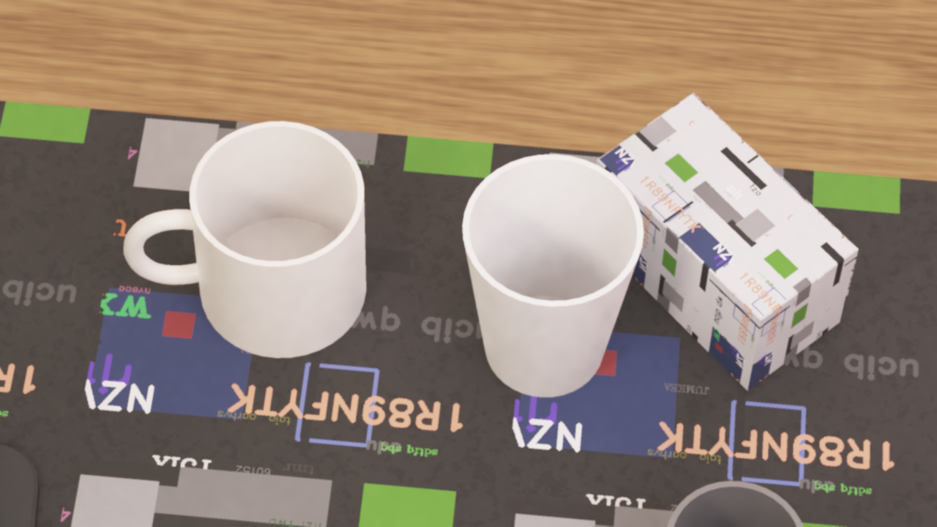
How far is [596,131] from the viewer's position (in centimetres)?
272.3

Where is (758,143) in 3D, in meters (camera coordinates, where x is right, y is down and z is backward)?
(0.264, -0.109, -2.719)

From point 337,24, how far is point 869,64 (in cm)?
49.5

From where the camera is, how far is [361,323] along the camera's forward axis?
158.0cm

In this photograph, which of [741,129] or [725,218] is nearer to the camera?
[725,218]

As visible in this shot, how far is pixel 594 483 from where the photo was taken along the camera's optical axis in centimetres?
153.1

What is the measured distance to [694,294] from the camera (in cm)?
154.7

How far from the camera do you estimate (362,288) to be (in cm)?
157.2

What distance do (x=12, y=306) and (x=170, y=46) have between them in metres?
1.21

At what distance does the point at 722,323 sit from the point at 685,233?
5.2 centimetres

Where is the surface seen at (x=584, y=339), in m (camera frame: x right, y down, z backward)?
(0.058, 0.038, -1.500)

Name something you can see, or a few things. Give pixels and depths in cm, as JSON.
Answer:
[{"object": "cup", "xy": [550, 256], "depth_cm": 156.0}]

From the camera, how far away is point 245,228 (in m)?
1.60

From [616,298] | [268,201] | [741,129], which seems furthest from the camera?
[741,129]

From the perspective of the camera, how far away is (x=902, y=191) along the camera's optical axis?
1630mm

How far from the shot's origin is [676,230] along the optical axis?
1.53 meters

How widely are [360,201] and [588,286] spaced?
0.14 m
